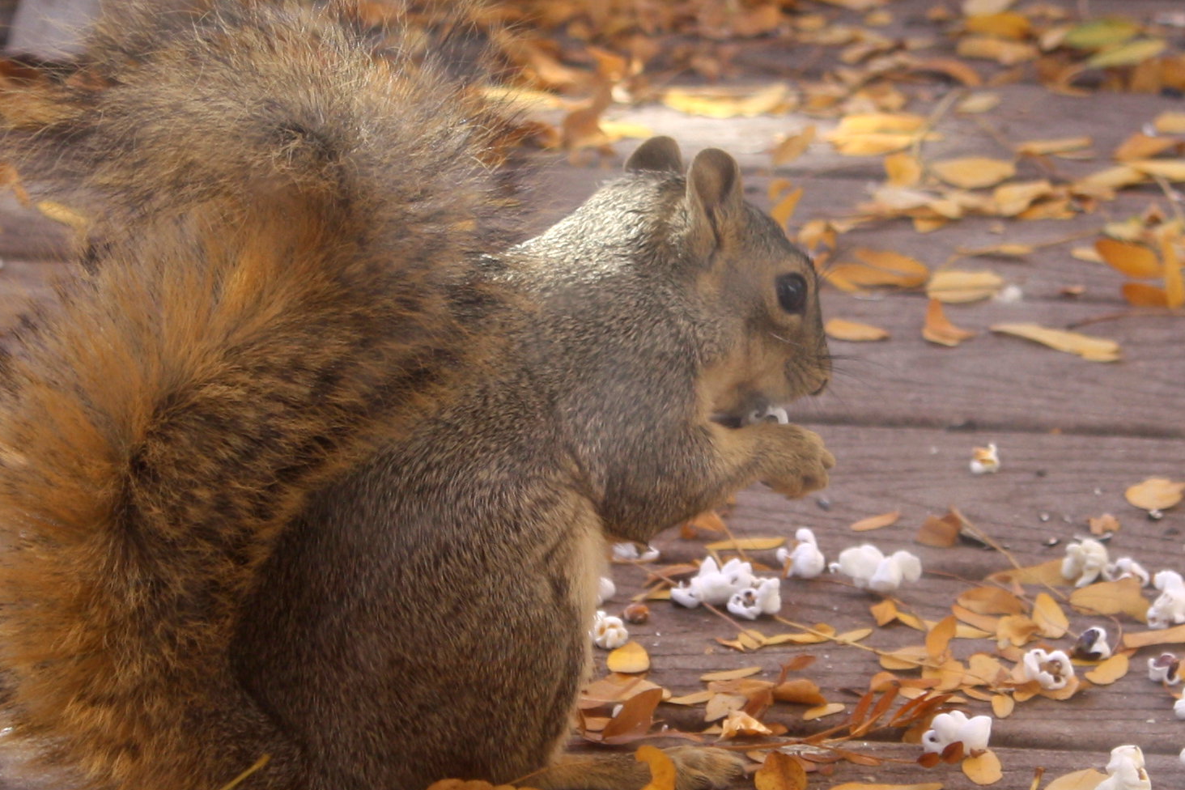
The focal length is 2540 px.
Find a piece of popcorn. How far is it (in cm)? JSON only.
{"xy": [713, 584], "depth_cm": 82.7}
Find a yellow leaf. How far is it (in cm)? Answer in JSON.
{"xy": [1064, 341], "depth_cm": 95.4}
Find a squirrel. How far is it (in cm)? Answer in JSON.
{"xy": [346, 423], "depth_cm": 69.5}
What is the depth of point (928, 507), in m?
0.87
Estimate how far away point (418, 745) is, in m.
0.71
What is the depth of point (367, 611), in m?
0.70
